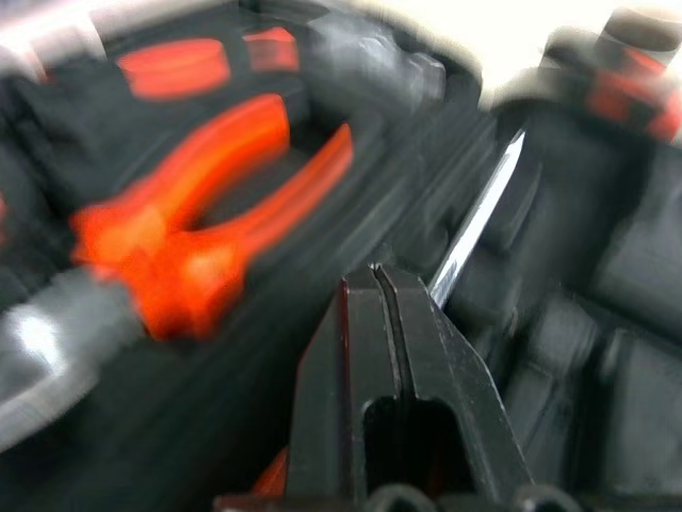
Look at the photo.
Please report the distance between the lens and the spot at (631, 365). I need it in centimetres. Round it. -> 10 centimetres
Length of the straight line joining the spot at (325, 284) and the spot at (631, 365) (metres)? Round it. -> 0.08 metres
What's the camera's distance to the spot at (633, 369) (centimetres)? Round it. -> 10 centimetres
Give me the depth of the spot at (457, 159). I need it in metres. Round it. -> 0.15 metres
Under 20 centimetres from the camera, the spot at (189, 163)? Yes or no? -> yes
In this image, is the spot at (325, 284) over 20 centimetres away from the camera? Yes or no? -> no
